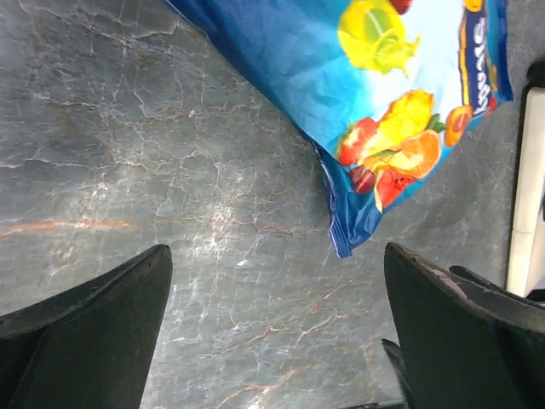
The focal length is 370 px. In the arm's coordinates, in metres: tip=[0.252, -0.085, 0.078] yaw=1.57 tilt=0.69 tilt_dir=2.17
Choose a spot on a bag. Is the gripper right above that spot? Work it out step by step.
Bag: pixel (379, 70)
Where the gripper would land: (203, 187)
Offset right in the picture ≈ 0.074 m
Offset up in the picture ≈ 0.060 m
Picture right, in the arm's axes = (cos(yaw), sin(yaw)) = (cos(1.57), sin(1.57)) = (0.001, 1.000)
Picture up, in the arm's axes = (-sin(yaw), cos(yaw)) = (-1.000, 0.001)
Move = offset right × picture right + offset up × picture up = 0.074 × (0.001, 1.000) + 0.060 × (-1.000, 0.001) = (-0.060, 0.074) m
New position = tip + move = (0.252, -0.085) + (-0.060, 0.074) = (0.192, -0.011) m
Length of the move = √((-0.060)² + 0.074²) = 0.095 m
Lined up (within 0.02 m)? 0.095 ≥ 0.02, so no
